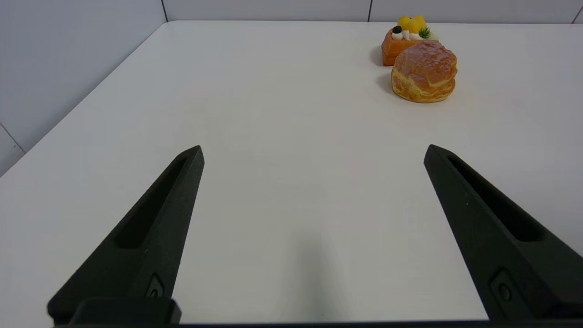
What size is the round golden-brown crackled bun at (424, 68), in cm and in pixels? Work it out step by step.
Real size ≈ 6.9 cm
Endpoints: (424, 41), (424, 102)
Size in pixels = 102 - 41 = 61 px
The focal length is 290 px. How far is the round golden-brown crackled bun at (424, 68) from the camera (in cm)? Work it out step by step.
Depth = focal length × real size / size in pixels = 290 × 6.9 / 61 = 32.8 cm
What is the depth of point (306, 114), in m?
0.332
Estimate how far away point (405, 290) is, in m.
0.184
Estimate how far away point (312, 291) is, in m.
0.183
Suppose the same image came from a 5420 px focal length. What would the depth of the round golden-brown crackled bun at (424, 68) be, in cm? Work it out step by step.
Depth = focal length × real size / size in pixels = 5420 × 6.9 / 61 = 613.1 cm
